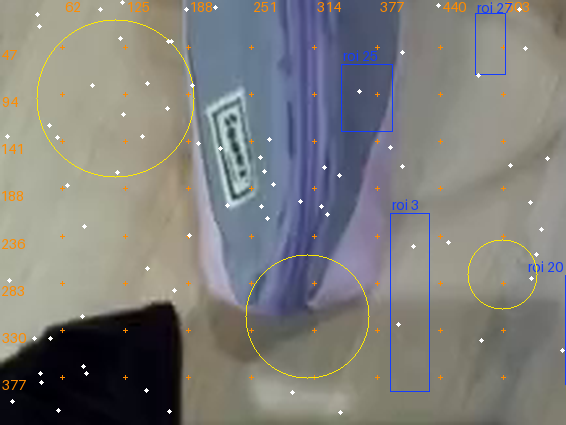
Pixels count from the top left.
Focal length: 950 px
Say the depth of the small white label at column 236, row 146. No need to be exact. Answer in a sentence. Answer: It's 344 millimetres away.
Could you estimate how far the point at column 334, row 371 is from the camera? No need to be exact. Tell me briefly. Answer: Estimated at 386 millimetres.
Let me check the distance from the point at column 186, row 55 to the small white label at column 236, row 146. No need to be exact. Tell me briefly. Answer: Roughly 86 millimetres in a straight line.
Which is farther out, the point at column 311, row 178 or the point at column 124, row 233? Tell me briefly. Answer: Farther: the point at column 124, row 233
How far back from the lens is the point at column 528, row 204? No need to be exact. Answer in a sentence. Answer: I'd estimate 397 millimetres.
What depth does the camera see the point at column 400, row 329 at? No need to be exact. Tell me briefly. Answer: Around 388 millimetres.
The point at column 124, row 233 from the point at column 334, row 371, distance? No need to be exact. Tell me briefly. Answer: roughly 106 millimetres
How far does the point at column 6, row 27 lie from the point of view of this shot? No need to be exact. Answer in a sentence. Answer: The camera is 421 millimetres from the point at column 6, row 27.
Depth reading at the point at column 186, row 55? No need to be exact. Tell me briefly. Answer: Close to 414 millimetres.
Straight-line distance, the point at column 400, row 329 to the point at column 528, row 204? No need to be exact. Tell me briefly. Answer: Around 72 millimetres, point to point.
